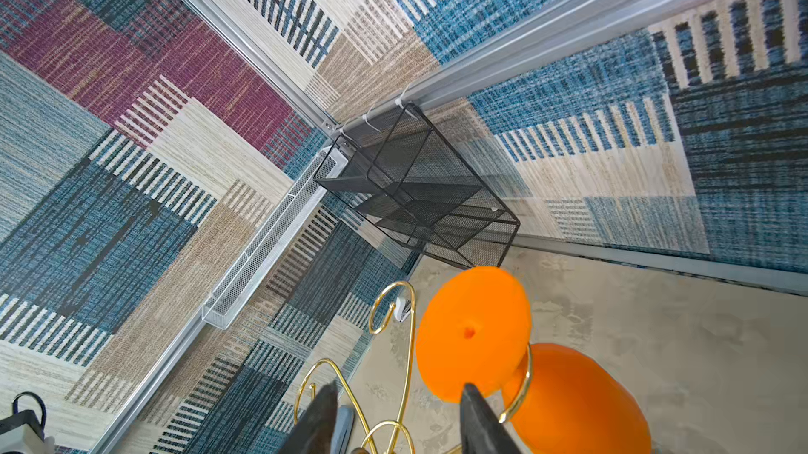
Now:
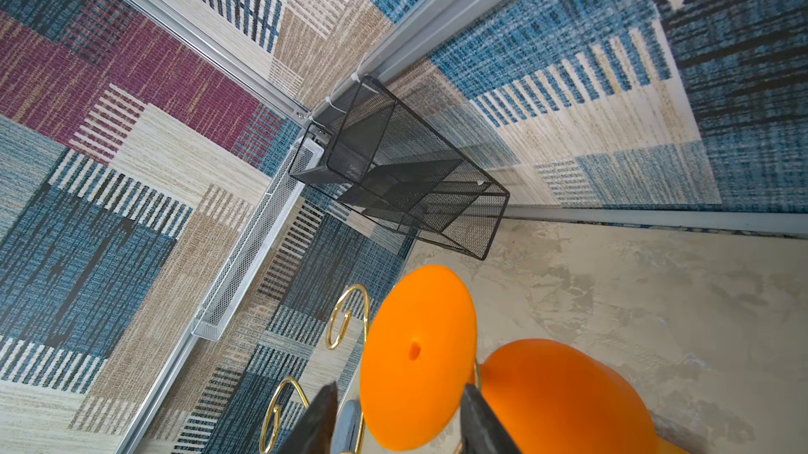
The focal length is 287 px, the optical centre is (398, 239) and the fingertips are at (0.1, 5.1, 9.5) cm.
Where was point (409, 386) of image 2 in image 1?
[464, 356]
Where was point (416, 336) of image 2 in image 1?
[470, 321]
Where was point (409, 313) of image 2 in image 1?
[460, 303]
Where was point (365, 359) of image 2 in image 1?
[419, 337]
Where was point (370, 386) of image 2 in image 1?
[425, 356]
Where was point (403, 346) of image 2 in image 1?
[457, 327]
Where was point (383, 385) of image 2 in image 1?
[437, 357]
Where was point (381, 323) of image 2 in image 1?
[431, 311]
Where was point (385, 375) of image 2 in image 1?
[439, 348]
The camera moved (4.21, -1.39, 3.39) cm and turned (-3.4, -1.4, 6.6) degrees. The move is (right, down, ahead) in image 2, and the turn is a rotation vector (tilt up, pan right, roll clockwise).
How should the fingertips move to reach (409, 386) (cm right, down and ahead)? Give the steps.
Match in image 1: (464, 356)
Lens distortion: small
With the camera's turn undone = (464, 356) rotated by (3.4, 1.4, -6.6) degrees = (482, 329)
Parallax in x = 482 - 409 = 73 px
Pixels from centre = 482 - 398 = 84 px
Depth = (focal length · move right - pixels from centre · move ahead) / parallax = (287 · 4.21 - 84 · 3.39) / 73 = (1208.27 - 284.76) / 73 = 923.51 / 73 = 12.7 cm
Right of the camera ≈ 0.5 cm
Down from the camera ≈ 6.1 cm
From the fingertips = (right, down, depth) - fingertips = (0.5, 6.1, 12.7) - (0.1, 5.1, 9.5) = (0.4, 1.0, 3.2) cm
Would closing now pinch that exact spot? no
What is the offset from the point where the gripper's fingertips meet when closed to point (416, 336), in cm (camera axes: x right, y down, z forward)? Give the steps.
Match in image 1: (470, 321)
Lens distortion: small
With the camera's turn undone = (470, 321) rotated by (3.4, 1.4, -6.6) degrees = (484, 294)
Parallax in x = 484 - 416 = 68 px
Pixels from centre = 484 - 398 = 86 px
Depth = (focal length · move right - pixels from centre · move ahead) / parallax = (287 · 4.21 - 86 · 3.39) / 68 = (1208.27 - 291.54) / 68 = 916.73 / 68 = 13.5 cm
Right of the camera ≈ 0.9 cm
Down from the camera ≈ 4.3 cm
From the fingertips = (right, down, depth) - fingertips = (0.9, 4.3, 13.5) - (0.1, 5.1, 9.5) = (0.8, -0.8, 4.0) cm
Would closing now pinch that exact spot? no
